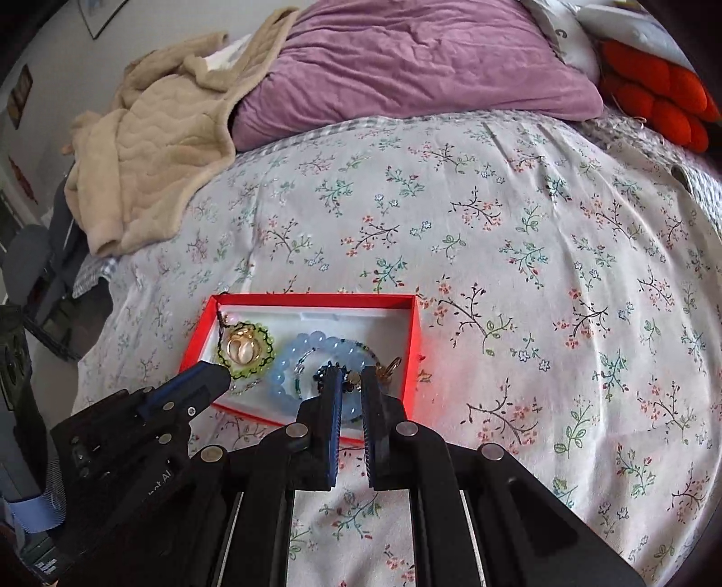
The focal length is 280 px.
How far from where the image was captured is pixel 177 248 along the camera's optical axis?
39.0 cm

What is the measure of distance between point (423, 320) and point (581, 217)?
21.1cm

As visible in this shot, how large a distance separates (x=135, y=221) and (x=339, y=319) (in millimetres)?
638

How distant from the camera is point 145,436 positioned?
90 millimetres

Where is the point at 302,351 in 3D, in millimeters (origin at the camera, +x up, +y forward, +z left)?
(-33, 190, 35)

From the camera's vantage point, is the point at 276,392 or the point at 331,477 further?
the point at 276,392

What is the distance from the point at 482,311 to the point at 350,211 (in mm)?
180

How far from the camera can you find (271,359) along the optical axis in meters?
0.195

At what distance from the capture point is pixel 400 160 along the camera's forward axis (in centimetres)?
30.0

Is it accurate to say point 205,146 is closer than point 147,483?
No

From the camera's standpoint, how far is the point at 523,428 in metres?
0.145

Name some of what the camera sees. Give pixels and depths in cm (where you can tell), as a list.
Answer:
- blue bead bracelet (288, 361)
- bedspread (541, 271): 20.0 cm
- red box (414, 333): 16.6 cm

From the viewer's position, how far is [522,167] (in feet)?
0.797

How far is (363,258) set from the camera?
27.0 cm

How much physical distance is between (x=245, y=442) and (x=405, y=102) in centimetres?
55.7

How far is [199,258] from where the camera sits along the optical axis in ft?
1.232

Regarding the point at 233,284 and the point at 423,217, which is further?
the point at 233,284

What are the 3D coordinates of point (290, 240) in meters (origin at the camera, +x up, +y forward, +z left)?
(0.074, 0.307, 0.072)
